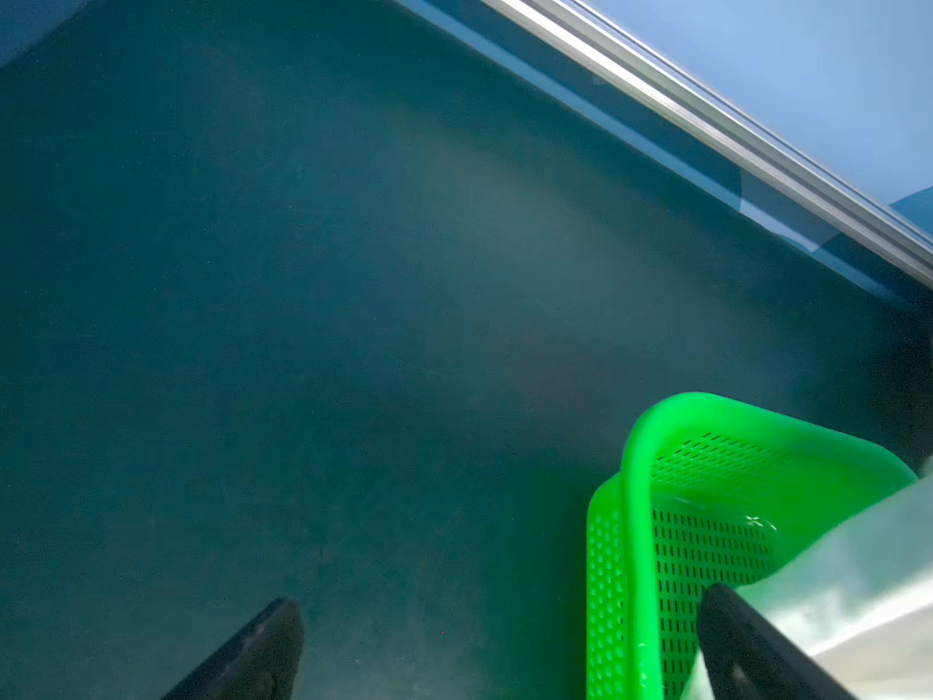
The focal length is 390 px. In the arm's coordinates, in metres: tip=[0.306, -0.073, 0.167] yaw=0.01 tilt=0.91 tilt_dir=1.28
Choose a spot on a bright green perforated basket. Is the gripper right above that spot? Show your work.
Bright green perforated basket: at (735, 482)
Spot straight below the gripper: (393, 562)
Gap right in the image ≈ 0.231 m
Gap up in the image ≈ 0.045 m
Image right, in the arm's axes = (cos(yaw), sin(yaw)) = (cos(0.01), sin(0.01)) = (1.000, 0.010)
Image up, in the arm's axes = (-sin(yaw), cos(yaw)) = (-0.010, 1.000)
Move = gap right × image right + gap up × image up = 0.231 × (1.000, 0.010) + 0.045 × (-0.010, 1.000) = (0.231, 0.047) m
Goal = tip + move = (0.306, -0.073) + (0.231, 0.047) = (0.537, -0.026) m
Distance to move = √(0.231² + 0.047²) = 0.236 m
Lined up (within 0.02 m)? 0.236 ≥ 0.02, so no
